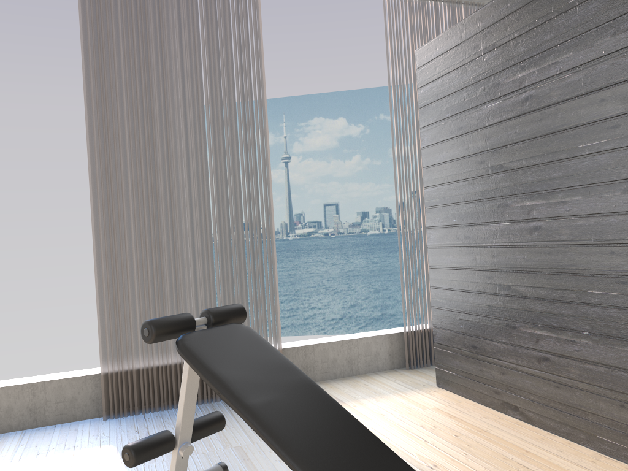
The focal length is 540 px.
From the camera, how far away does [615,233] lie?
2.18 m

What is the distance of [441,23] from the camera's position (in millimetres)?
4096

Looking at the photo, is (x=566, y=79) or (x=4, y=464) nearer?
(x=566, y=79)

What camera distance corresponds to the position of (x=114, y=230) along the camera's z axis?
3.23 m

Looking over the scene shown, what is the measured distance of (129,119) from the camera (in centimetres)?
328

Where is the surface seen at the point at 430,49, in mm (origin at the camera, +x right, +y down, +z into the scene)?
(707, -1129, 3310)

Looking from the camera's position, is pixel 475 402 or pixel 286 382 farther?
pixel 475 402

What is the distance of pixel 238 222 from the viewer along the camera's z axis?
11.6 ft

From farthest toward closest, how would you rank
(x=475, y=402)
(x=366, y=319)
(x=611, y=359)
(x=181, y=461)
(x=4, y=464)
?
(x=366, y=319) > (x=475, y=402) > (x=4, y=464) > (x=611, y=359) > (x=181, y=461)

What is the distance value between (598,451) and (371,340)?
1.78 metres

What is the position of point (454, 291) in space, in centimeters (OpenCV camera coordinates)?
(83, 33, 322)

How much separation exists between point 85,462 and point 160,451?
828 millimetres

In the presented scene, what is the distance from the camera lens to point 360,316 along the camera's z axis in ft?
107

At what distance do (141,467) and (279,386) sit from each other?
1.11 meters

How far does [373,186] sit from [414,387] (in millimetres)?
29520

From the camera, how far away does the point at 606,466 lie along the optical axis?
2.18 meters

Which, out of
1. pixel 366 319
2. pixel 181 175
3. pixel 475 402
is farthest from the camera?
pixel 366 319

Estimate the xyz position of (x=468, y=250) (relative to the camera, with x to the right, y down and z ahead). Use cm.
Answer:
(87, 8, 307)

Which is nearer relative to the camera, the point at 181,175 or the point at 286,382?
the point at 286,382

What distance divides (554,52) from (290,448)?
79.4 inches

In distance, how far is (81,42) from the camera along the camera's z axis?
3195mm

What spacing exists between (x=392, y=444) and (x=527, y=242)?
1159 mm

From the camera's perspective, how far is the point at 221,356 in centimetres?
181
